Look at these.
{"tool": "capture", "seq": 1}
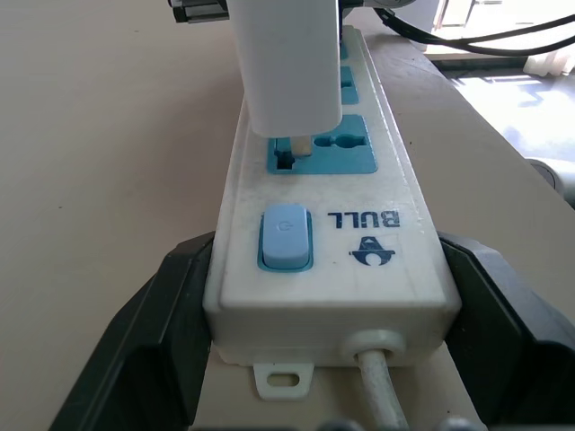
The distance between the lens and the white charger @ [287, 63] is 7.5 cm.
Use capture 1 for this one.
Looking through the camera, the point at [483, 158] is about 17.3 cm away.
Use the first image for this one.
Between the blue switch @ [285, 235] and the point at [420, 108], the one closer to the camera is the blue switch @ [285, 235].
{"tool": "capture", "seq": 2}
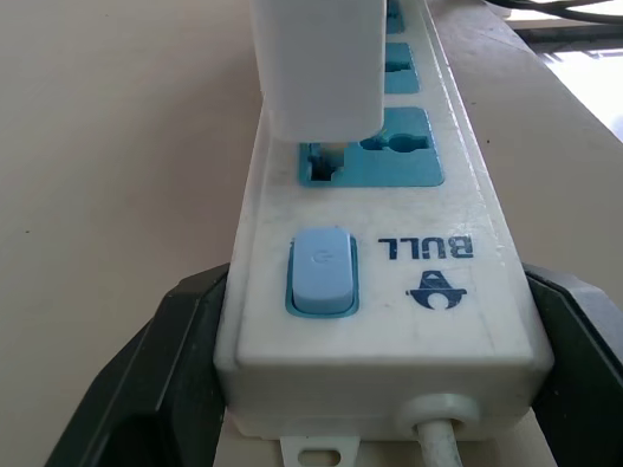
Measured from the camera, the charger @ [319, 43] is 7.7 cm away.
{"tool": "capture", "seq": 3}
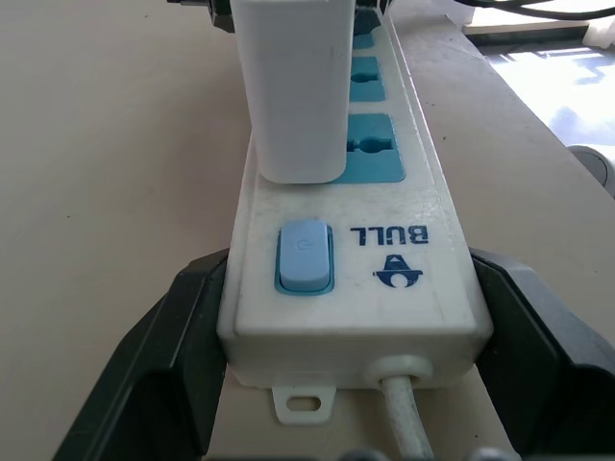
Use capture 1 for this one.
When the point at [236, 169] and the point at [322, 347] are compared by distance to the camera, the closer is the point at [322, 347].
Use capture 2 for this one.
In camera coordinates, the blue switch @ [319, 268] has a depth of 8.5 cm.
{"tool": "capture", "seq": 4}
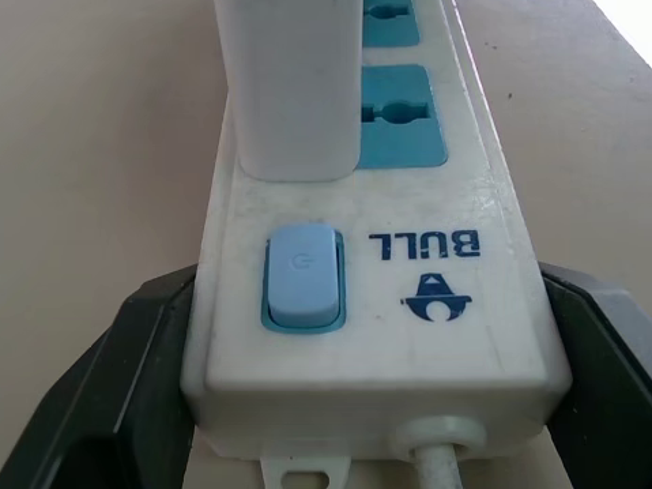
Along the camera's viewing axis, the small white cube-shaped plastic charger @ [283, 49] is 8.5 cm out.
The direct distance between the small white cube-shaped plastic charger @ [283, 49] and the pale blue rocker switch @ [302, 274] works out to 3.6 cm.
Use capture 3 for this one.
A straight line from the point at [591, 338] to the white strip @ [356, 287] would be 4.3 cm long.
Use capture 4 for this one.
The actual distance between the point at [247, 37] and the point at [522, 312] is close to 6.0 cm.
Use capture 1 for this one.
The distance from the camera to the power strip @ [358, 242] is 8.8 cm.
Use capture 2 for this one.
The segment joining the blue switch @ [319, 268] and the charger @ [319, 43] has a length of 3.9 cm.
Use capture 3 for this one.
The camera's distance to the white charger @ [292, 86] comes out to 8.2 cm.
